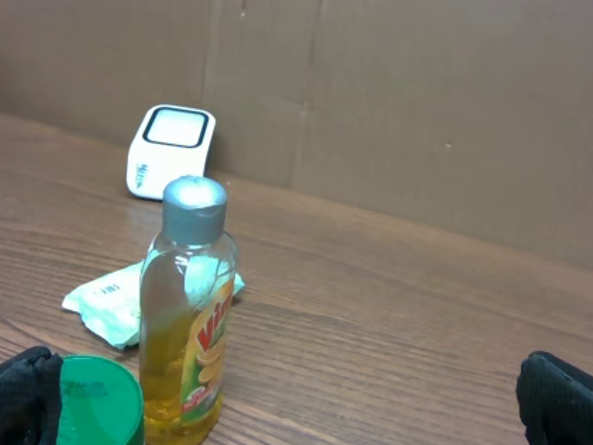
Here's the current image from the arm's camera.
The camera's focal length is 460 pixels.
<question>Hey, if someone wanted to slide the green-lidded jar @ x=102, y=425 so it lines up with the gripper, would they push it right or left in the photo?</question>
<answer>Right.</answer>
<question>Going by the picture alone, is the bottle up or down from the green-lidded jar? One word.</question>
<answer>Up.</answer>
<question>Quick check: does the bottle need to move right to match the stationary gripper's horizontal position?</question>
<answer>Yes.</answer>
